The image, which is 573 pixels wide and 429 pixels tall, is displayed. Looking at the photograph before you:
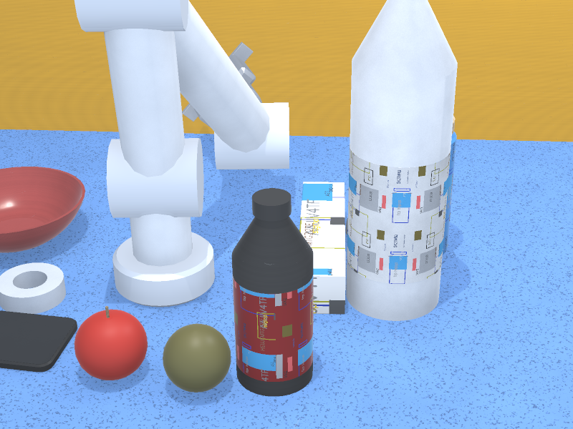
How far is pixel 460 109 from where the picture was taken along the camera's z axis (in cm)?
137.4

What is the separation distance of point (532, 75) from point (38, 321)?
80.3 centimetres

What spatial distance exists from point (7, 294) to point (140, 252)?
128 millimetres

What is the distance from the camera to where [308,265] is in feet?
2.42

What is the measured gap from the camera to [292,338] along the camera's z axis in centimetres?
75.4

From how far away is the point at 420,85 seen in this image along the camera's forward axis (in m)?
0.76

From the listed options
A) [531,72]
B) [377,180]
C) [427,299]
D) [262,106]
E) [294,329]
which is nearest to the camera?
[294,329]

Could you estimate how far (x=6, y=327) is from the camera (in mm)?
852

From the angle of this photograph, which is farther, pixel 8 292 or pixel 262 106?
pixel 262 106

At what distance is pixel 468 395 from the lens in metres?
0.78

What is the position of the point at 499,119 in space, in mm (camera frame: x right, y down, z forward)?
(308, -138, 1377)

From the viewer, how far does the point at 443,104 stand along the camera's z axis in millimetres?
782

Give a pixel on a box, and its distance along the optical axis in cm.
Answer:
(326, 243), 91.2 cm

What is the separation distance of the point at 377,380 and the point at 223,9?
704mm

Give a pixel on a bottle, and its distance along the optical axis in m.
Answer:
[273, 299], 0.732 m

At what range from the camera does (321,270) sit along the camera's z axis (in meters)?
0.87

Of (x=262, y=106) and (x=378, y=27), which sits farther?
(x=262, y=106)

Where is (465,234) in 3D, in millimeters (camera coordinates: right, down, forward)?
(189, 22, 1010)

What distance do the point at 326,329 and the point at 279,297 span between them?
139 millimetres
